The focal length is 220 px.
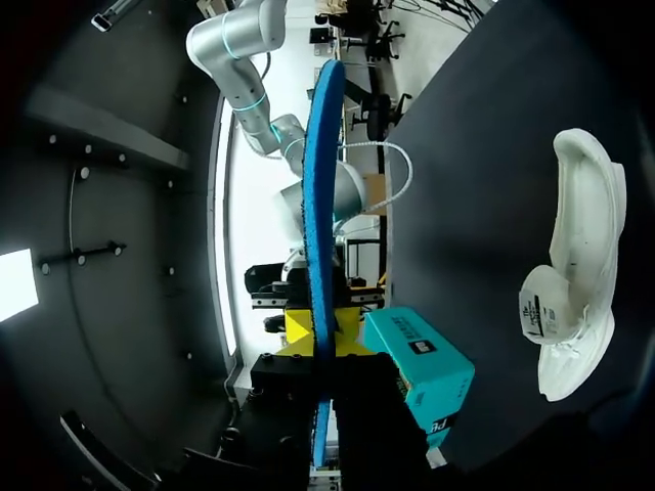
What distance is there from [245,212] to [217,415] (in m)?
3.418

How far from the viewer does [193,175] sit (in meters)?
2.755

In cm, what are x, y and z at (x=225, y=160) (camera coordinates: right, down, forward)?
(-156.8, -143.1, 293.2)

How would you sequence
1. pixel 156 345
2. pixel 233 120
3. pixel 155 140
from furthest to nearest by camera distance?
1. pixel 233 120
2. pixel 156 345
3. pixel 155 140

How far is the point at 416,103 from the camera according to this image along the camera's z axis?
0.526 meters

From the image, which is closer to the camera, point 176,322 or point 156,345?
point 156,345

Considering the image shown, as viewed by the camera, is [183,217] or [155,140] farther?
[183,217]

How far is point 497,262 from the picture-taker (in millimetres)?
290

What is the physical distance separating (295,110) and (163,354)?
4260mm

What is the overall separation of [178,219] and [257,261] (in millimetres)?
1471

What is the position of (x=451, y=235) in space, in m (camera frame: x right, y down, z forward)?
(0.296, -0.036, 0.445)

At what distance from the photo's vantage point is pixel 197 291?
9.595 ft

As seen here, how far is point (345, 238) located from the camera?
9.596 feet

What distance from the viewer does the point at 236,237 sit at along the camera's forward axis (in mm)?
3233

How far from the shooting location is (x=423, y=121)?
51.0 cm

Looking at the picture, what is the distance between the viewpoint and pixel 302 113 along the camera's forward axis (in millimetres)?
2975

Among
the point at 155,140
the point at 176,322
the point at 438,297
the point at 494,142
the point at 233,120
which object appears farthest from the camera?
the point at 233,120

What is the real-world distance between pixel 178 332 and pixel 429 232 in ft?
11.999

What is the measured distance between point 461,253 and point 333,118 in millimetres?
453

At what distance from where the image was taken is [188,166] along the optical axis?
269.4 cm

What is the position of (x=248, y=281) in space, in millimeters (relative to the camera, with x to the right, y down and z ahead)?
(-819, 328, 2182)

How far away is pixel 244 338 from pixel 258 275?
6.257ft

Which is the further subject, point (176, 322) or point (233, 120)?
point (233, 120)
